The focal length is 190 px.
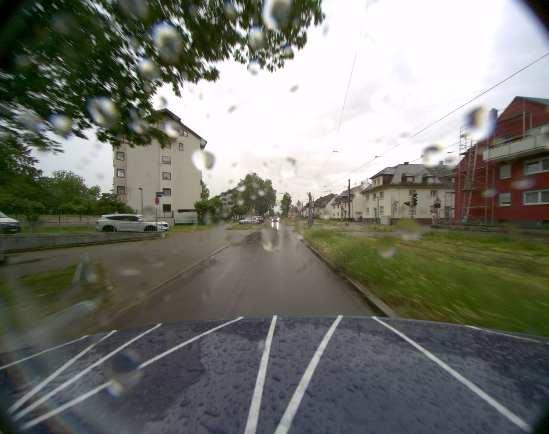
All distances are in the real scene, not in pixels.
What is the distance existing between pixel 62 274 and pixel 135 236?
9216mm

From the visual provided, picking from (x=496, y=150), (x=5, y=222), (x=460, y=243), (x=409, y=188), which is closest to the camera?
(x=460, y=243)

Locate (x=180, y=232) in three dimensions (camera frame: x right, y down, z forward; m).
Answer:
(-9.67, 1.41, 19.69)

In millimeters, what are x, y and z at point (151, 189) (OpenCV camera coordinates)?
(-20658, -5004, 32126)

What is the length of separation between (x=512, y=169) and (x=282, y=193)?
40.7 m

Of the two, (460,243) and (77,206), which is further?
(77,206)

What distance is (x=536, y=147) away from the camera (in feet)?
50.8

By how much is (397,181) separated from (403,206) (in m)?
4.49

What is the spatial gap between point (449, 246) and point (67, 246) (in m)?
23.5

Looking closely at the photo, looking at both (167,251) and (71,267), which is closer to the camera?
(71,267)

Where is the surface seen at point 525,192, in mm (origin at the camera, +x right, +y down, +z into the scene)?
(22461, -2356, 17324)

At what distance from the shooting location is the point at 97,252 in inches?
375

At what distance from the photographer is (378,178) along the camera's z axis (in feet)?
124

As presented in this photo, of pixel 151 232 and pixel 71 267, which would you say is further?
pixel 151 232

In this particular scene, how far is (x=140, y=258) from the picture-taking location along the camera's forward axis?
797 centimetres

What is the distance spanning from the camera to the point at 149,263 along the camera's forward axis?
7154mm

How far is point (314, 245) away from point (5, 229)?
19.0 metres

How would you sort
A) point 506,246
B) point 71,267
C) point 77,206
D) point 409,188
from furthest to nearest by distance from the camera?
1. point 77,206
2. point 409,188
3. point 506,246
4. point 71,267

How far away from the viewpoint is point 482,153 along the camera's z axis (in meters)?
20.4

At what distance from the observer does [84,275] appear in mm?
4902

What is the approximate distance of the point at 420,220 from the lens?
111ft

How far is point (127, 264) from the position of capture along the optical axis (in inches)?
270

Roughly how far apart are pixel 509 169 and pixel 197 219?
37.2 m
